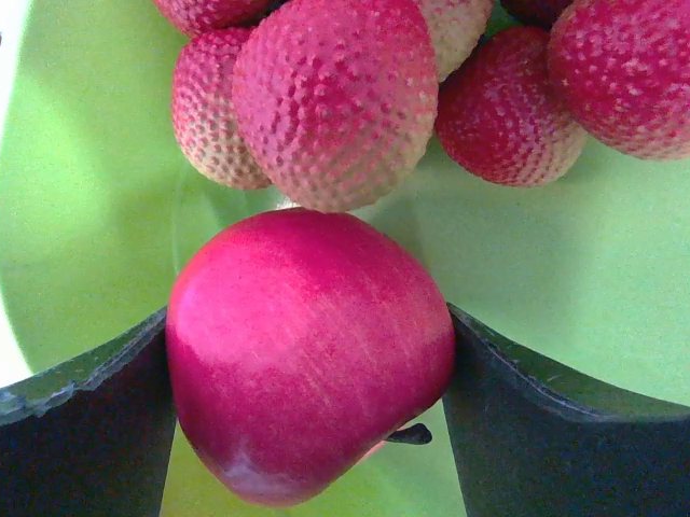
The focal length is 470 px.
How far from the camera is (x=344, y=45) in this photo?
7.2cm

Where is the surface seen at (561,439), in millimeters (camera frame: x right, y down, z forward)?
(32, 27, 71)

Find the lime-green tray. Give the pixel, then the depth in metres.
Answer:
(587, 280), 0.136 metres

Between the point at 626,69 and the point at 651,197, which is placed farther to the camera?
the point at 651,197

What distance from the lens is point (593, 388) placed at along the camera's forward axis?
3.27 inches

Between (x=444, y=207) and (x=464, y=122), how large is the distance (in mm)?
39

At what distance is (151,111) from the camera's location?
0.478 ft

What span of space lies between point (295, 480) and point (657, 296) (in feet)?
0.350

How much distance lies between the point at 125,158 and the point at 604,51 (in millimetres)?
134

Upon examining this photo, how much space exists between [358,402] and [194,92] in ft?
0.245

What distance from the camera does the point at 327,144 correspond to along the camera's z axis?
0.245ft

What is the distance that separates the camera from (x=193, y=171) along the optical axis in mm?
168

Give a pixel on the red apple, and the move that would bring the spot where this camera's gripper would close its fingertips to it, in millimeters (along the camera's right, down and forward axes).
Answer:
(311, 345), offset (4, -1, -57)

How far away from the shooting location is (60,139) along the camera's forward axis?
0.134 meters

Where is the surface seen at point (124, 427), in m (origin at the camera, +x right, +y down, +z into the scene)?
(-0.043, 0.033, 0.087)

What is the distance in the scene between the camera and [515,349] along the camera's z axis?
10.5 cm

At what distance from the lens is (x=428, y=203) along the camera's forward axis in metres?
0.152

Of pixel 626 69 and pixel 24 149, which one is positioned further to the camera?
pixel 24 149
